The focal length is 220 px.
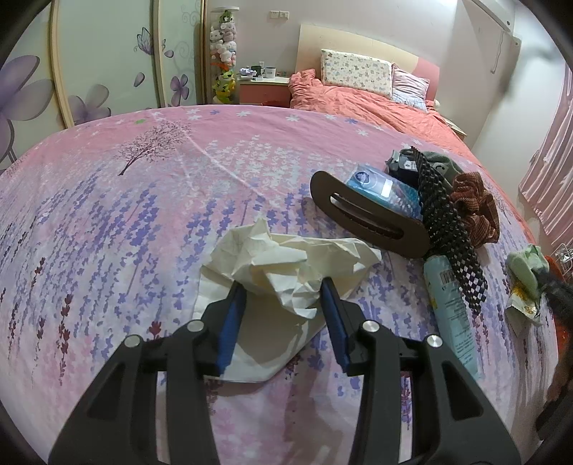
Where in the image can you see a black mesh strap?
[448,222]

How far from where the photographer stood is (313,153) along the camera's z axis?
240 millimetres

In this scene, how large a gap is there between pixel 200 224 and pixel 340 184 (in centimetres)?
11.1

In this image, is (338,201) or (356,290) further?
(338,201)

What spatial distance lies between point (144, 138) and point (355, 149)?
0.955 feet

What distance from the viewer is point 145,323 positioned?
0.349 feet

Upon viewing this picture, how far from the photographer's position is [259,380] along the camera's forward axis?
9.6 centimetres

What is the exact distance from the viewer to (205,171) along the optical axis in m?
0.201

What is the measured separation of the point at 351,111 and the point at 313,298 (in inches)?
51.76

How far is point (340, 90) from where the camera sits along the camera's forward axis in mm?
1388

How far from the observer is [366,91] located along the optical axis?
4.961 ft

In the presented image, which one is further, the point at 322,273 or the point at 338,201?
the point at 338,201

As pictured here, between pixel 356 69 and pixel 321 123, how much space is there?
1.770 meters

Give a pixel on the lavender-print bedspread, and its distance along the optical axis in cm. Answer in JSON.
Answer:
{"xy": [107, 215], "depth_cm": 15.4}

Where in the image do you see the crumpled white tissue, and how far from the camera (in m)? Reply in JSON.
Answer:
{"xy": [287, 265], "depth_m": 0.105}

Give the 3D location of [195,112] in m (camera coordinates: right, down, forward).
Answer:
(-0.150, -0.202, 0.305)

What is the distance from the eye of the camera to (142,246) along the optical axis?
0.140 metres

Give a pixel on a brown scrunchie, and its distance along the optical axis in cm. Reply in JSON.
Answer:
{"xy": [473, 207], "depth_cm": 14.5}

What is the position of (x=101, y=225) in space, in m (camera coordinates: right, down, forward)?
(-0.165, -0.008, 0.146)

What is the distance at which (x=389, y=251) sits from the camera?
161mm

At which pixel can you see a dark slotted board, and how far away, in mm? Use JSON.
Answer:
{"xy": [369, 215], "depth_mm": 157}

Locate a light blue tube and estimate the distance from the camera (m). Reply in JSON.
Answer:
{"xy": [451, 308], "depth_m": 0.113}

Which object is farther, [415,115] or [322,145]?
[415,115]
